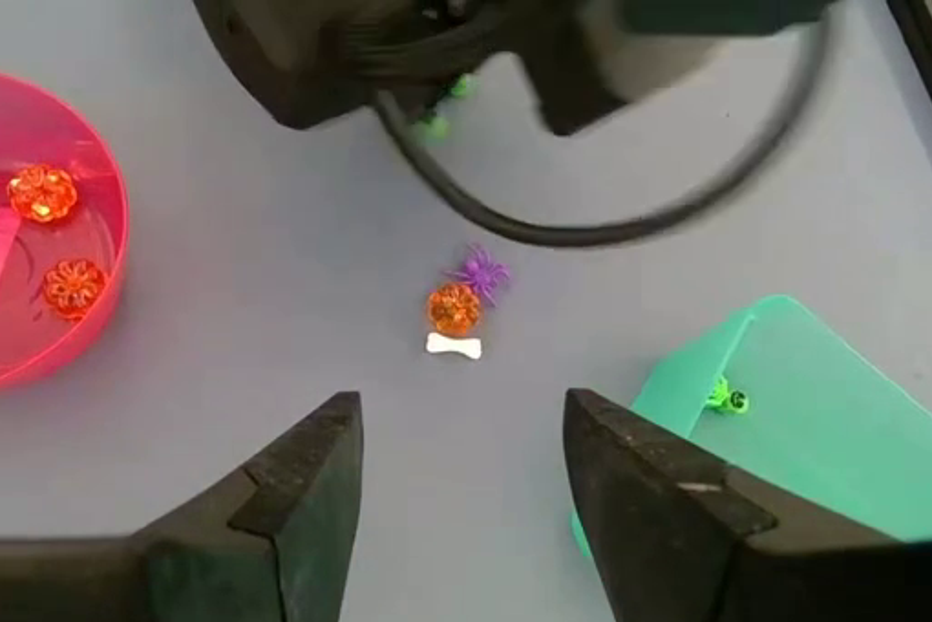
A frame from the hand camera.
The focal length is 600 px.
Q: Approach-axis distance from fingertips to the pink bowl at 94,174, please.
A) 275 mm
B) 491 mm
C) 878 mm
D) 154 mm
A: D
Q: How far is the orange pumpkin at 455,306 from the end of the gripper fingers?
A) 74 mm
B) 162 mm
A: B
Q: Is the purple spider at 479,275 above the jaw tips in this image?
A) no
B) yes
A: B
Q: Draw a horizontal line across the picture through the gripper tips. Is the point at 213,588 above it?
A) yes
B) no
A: B
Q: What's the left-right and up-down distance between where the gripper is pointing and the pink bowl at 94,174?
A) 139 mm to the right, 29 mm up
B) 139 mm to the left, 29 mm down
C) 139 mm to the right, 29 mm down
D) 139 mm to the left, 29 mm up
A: D
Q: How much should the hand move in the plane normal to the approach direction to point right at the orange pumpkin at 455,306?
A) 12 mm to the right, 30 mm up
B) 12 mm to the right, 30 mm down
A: B
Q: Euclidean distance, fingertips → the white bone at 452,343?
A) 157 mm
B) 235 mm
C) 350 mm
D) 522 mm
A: A
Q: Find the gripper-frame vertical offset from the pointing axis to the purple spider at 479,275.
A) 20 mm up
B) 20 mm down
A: B
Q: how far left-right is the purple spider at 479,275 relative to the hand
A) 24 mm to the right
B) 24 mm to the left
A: A
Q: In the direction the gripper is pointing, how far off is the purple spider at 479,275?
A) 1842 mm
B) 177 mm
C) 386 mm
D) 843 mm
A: B
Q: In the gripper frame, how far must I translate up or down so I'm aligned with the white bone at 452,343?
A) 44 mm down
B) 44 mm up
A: A
